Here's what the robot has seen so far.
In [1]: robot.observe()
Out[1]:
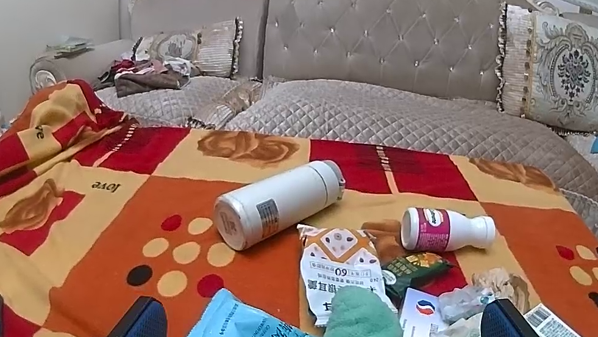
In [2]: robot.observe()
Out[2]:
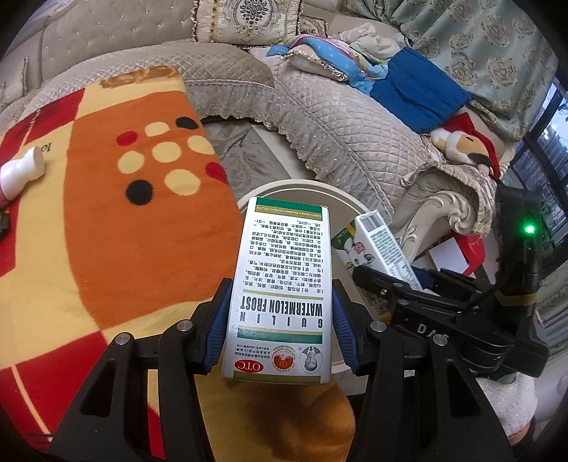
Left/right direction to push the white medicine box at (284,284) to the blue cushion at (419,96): right.
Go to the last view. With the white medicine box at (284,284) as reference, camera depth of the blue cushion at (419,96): farther.
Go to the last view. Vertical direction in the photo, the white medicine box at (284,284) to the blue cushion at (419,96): up.
